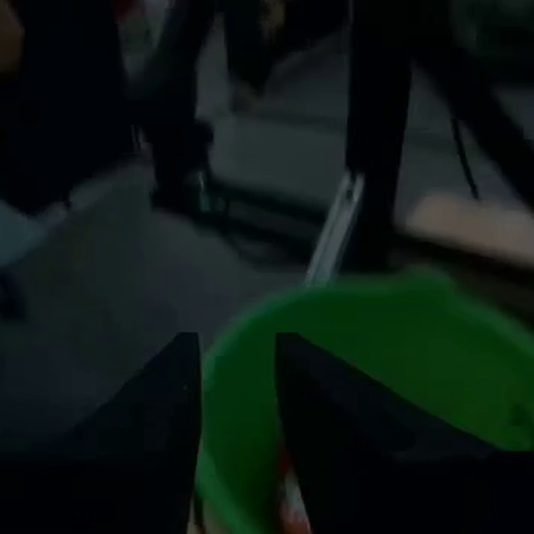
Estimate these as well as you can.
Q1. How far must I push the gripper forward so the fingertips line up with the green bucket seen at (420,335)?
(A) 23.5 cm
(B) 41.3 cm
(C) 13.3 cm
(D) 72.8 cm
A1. (C) 13.3 cm

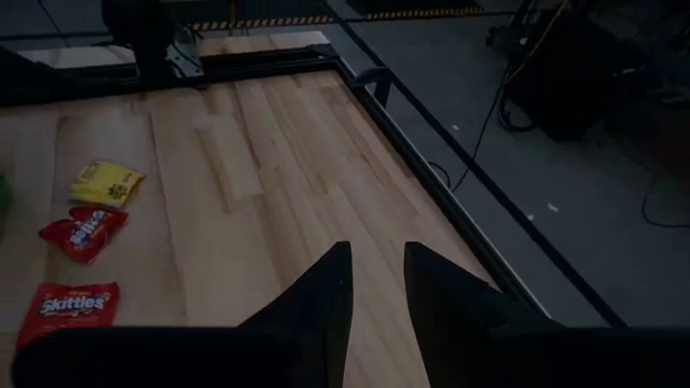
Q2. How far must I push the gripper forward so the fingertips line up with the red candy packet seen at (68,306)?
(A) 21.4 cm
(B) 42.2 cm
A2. (A) 21.4 cm

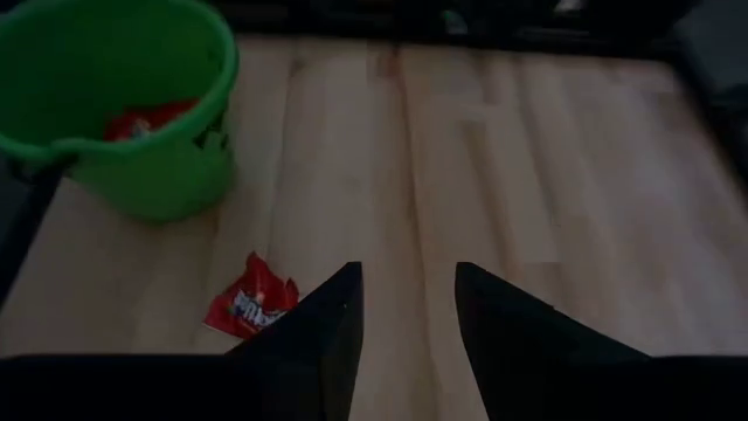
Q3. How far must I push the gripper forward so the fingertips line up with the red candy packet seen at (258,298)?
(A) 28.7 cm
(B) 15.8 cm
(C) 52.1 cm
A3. (B) 15.8 cm

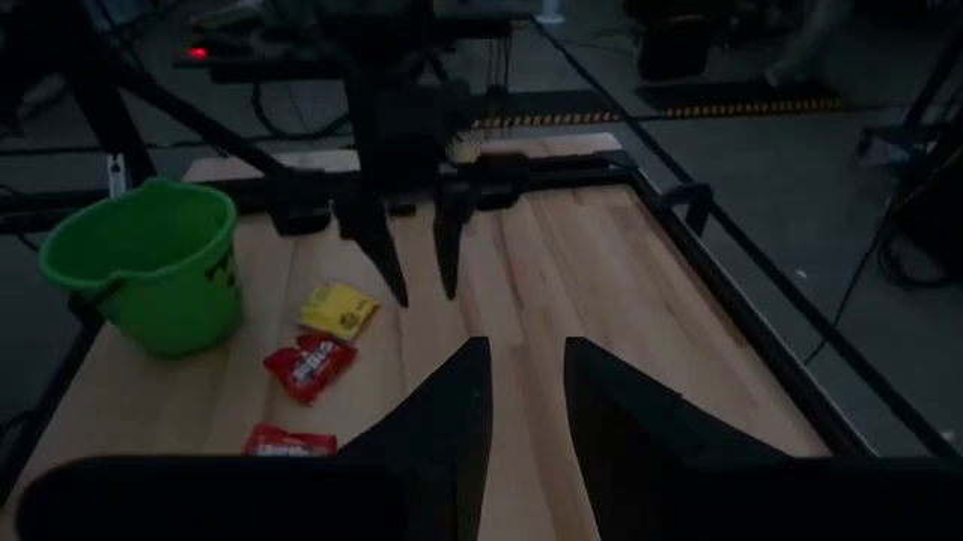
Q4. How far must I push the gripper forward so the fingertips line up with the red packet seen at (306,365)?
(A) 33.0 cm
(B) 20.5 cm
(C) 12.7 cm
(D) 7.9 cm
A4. (A) 33.0 cm

